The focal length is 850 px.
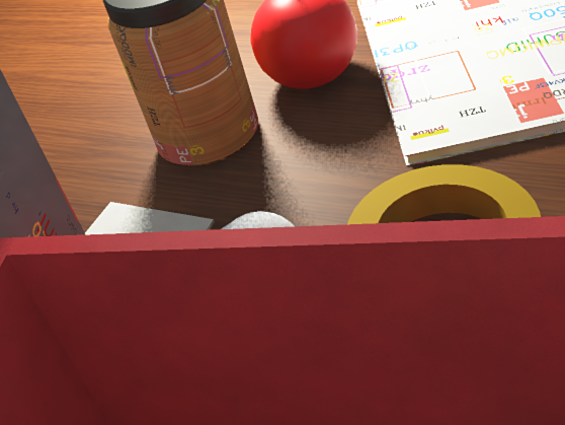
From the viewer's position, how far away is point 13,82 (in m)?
0.796

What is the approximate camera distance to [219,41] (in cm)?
57.8

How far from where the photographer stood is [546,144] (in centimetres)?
56.5

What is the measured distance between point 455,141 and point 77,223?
27.4cm

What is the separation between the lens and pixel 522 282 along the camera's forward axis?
0.289 metres

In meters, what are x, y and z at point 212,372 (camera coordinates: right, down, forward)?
(-0.030, 0.068, 0.359)

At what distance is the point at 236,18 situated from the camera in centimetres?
79.2

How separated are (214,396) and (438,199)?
22.3 cm

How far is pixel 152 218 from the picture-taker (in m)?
0.595

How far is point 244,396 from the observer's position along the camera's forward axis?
0.367 meters

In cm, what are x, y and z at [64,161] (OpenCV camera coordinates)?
(-17.5, -4.1, 67.8)

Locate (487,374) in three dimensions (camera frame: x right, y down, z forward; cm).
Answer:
(7.9, 6.3, 32.7)

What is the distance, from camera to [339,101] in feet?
2.147

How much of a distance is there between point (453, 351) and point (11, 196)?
7.60 inches

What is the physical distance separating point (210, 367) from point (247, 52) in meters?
0.436

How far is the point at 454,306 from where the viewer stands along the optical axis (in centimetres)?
30.4
